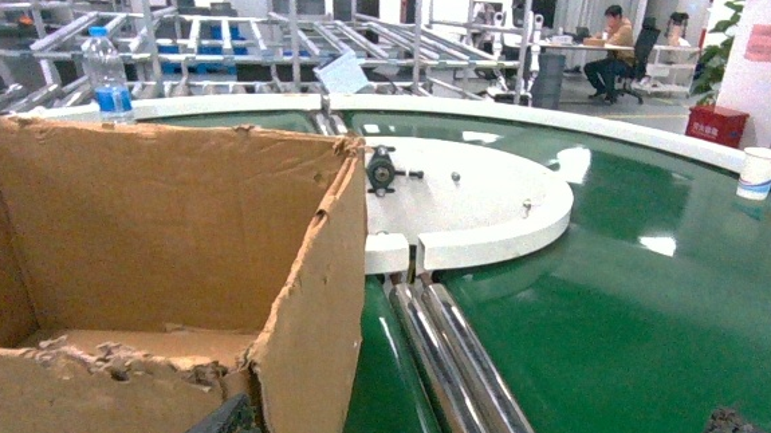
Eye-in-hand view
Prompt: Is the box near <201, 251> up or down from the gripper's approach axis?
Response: Down

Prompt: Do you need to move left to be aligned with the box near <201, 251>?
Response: Yes

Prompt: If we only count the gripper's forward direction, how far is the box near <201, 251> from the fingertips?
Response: 0.347 m

